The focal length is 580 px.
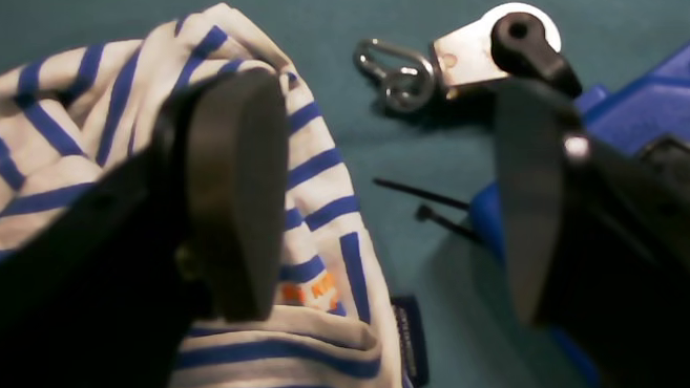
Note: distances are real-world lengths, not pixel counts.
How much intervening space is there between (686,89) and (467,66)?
69 millimetres

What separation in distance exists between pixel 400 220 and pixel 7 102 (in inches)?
5.53

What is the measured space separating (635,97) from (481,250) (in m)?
0.07

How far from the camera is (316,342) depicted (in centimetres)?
17.7

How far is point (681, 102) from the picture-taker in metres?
0.16

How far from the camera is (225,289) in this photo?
92 mm

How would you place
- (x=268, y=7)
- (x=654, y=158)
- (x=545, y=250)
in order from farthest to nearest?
(x=268, y=7)
(x=654, y=158)
(x=545, y=250)

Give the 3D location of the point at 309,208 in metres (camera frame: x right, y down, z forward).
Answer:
(-0.011, 0.004, 0.195)

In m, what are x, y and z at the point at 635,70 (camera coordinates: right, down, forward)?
(0.107, -0.045, 0.202)

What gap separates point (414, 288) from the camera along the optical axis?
0.688ft

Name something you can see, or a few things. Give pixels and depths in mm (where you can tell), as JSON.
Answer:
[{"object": "small dark label", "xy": [409, 338], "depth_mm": 206}, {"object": "metal clip", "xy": [448, 60], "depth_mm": 197}, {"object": "shirt", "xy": [60, 189]}]

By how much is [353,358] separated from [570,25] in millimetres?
143

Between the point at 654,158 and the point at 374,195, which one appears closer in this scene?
the point at 654,158

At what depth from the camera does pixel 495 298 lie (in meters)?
0.20

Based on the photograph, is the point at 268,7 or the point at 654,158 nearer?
the point at 654,158

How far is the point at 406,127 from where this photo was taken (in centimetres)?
21.5

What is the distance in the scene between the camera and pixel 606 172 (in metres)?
0.08

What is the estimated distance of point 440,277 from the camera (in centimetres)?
20.9
